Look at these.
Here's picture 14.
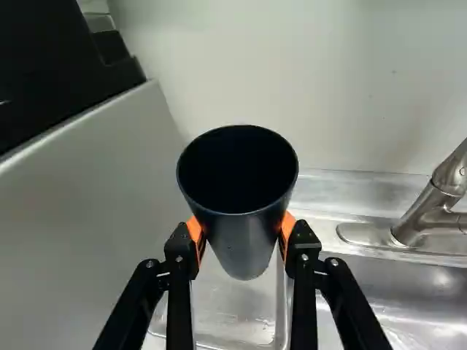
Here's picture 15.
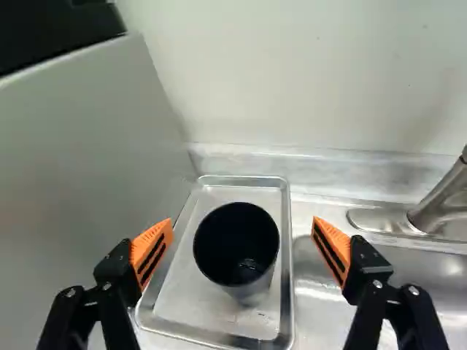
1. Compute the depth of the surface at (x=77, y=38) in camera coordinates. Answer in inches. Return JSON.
{"value_in": 6.9}
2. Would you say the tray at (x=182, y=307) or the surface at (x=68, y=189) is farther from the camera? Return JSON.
{"value": "tray at (x=182, y=307)"}
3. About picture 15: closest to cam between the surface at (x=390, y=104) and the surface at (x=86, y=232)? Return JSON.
{"value": "surface at (x=86, y=232)"}
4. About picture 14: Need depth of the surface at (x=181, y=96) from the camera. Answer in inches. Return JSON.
{"value_in": 14.8}
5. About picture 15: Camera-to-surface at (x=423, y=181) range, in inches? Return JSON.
{"value_in": 13.8}
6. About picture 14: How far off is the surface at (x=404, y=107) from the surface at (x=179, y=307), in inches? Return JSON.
{"value_in": 16.9}
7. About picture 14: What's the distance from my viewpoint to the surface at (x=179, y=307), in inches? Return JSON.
{"value_in": 3.6}
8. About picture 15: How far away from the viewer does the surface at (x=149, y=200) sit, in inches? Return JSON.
{"value_in": 11.0}
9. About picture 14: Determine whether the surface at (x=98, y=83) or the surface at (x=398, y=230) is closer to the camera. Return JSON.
{"value": "surface at (x=98, y=83)"}
